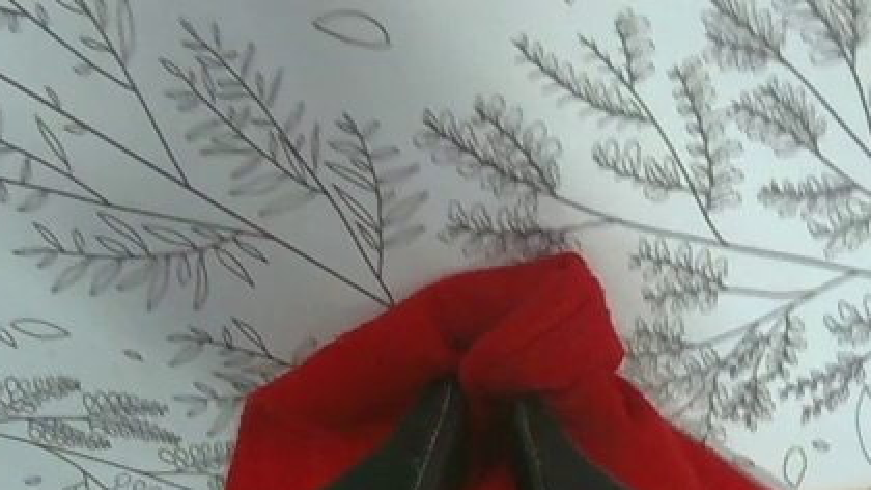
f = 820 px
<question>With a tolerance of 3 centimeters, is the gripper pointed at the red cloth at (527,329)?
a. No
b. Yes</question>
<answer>b</answer>
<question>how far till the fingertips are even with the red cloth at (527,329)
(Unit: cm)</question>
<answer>0.6 centimeters</answer>
